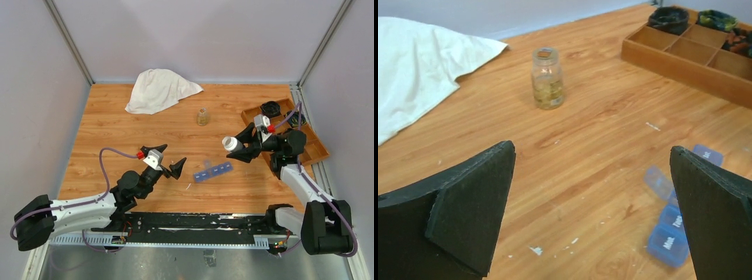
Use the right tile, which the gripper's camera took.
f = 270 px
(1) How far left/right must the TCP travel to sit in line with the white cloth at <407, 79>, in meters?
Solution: Roughly 0.319m to the left.
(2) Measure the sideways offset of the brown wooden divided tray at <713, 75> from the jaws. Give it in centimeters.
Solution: From here, 21.3cm to the right.
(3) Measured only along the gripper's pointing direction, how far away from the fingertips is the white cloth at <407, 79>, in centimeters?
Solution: 25.2cm from the fingertips.
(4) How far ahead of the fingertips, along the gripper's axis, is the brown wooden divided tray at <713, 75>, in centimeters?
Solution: Still 29.3cm.
